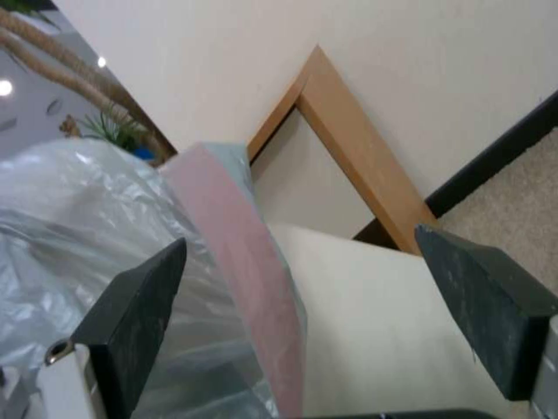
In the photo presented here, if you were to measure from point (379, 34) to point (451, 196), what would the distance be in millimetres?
355

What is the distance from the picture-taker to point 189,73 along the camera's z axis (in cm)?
71.0

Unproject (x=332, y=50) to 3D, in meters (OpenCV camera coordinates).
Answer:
(0.118, -0.270, 0.639)

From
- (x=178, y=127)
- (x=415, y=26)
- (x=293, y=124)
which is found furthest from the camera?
(x=178, y=127)

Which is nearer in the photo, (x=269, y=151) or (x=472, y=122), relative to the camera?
(x=269, y=151)

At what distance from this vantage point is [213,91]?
71.6cm

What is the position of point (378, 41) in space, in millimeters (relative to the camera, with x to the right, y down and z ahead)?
(214, -277, 617)

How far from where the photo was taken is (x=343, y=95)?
56.2cm

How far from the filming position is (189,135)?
0.773 m

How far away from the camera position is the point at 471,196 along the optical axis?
707 millimetres

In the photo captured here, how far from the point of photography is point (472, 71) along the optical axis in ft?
1.997

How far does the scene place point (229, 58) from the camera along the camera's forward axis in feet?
2.233

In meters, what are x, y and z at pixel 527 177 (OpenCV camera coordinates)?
(0.540, -0.055, 0.614)

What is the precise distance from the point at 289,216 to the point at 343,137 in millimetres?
109

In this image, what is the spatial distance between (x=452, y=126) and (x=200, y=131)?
624 millimetres

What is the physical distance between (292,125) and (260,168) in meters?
0.062

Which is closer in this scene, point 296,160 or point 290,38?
point 296,160

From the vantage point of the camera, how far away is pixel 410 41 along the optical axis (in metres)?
0.607

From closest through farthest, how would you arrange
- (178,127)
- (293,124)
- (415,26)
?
(293,124) → (415,26) → (178,127)

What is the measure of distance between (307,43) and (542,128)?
21.50 inches

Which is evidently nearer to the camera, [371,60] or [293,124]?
[293,124]

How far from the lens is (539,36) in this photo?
569mm

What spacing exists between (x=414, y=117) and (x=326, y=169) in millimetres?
413
